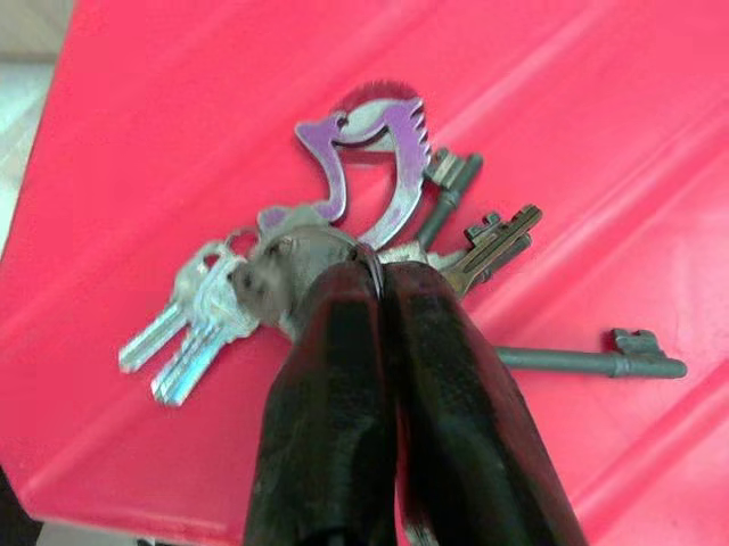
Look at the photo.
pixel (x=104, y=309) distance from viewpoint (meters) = 0.150
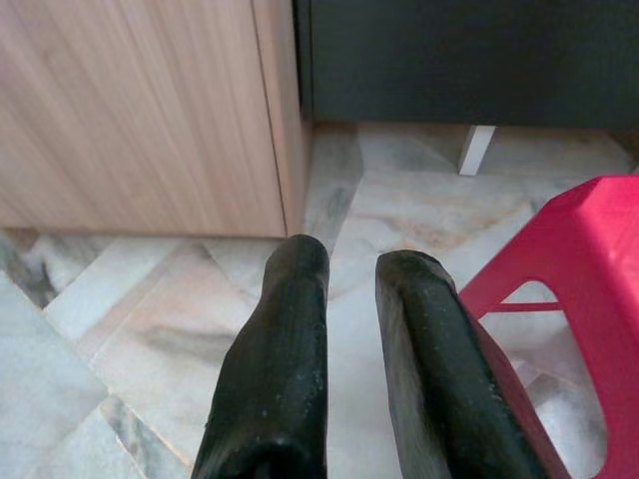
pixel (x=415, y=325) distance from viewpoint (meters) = 0.067
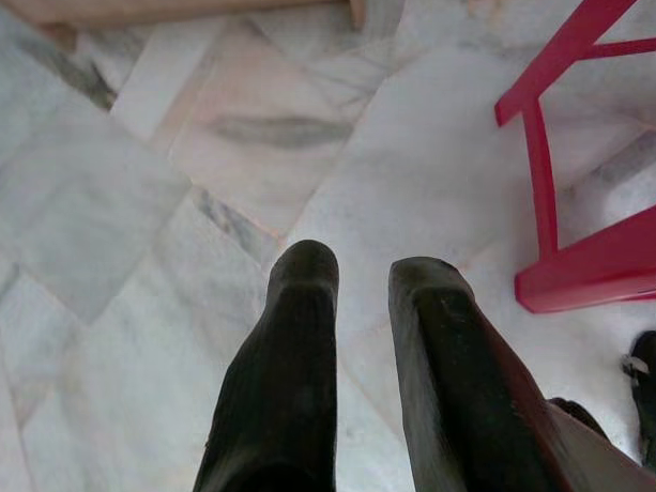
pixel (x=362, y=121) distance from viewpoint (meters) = 0.708
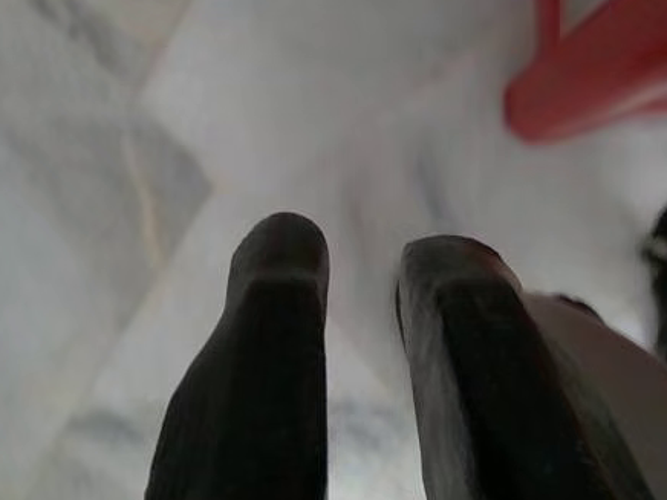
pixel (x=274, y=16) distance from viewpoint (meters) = 0.632
